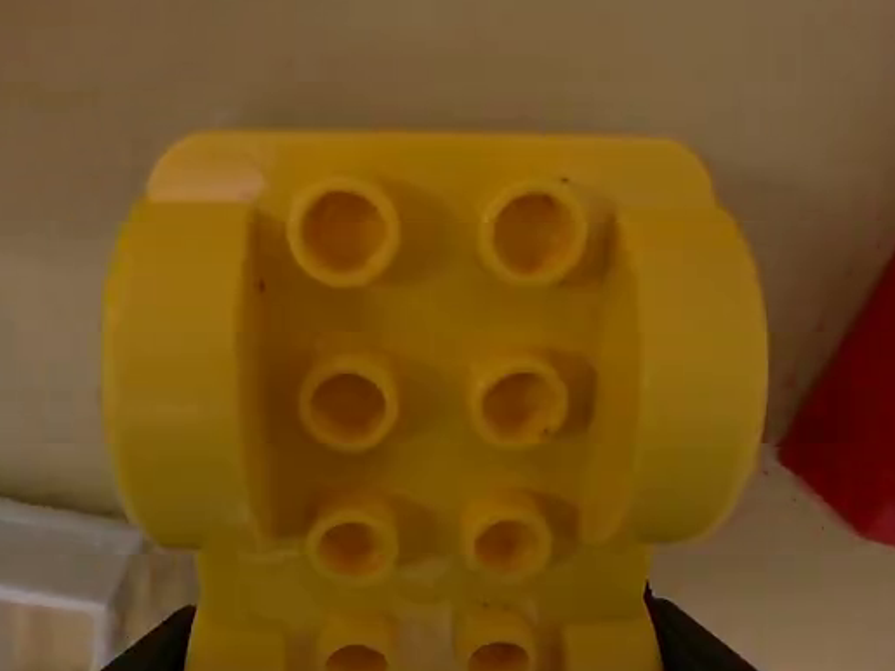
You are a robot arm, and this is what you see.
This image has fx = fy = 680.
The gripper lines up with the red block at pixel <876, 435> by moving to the right.
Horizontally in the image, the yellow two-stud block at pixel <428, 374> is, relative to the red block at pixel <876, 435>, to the left.
